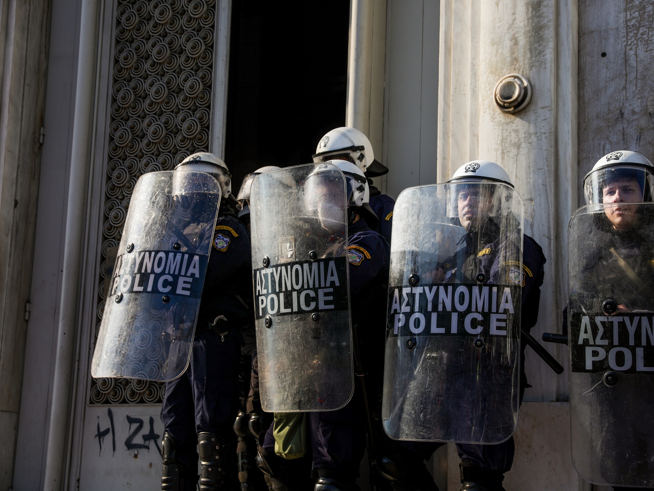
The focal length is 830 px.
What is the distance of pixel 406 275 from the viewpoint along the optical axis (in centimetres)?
350

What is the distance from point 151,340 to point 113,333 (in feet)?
0.72

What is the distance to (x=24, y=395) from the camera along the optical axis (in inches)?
237

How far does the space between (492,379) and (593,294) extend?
1.69 ft

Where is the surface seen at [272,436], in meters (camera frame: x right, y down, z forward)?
(-0.26, 0.90, 3.94)

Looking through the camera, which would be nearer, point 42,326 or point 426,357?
point 426,357

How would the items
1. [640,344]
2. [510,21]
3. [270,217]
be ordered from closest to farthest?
[640,344], [270,217], [510,21]

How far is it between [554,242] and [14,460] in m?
4.11

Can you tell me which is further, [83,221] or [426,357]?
[83,221]

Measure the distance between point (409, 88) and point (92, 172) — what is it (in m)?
2.43

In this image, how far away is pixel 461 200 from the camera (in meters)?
3.50

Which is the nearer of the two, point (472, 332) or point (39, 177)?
point (472, 332)

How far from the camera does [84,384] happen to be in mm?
5841

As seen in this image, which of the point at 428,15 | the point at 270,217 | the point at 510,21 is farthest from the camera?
the point at 428,15

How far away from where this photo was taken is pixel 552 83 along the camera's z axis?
444 cm

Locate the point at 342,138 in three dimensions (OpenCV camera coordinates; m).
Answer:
(0.09, -0.61, 4.74)

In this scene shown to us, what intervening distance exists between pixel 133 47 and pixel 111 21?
32cm

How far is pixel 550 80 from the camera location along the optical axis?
4447 millimetres

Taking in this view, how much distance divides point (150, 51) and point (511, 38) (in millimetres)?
2882

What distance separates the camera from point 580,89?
4.63 m

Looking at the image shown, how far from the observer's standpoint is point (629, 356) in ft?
10.3

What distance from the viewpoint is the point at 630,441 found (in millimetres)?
3089

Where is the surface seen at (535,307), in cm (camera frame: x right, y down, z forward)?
(100, 29, 395)
